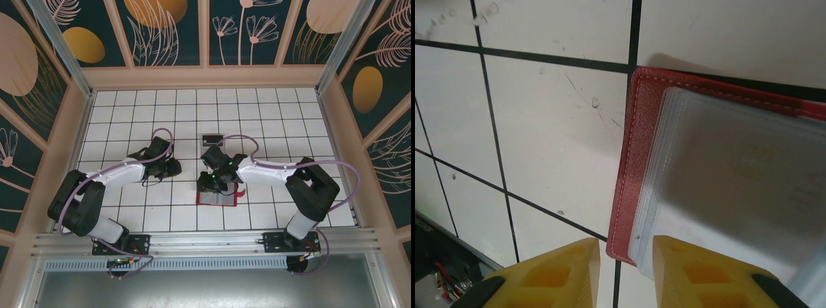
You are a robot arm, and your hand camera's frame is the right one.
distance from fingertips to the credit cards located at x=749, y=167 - 2.1 in
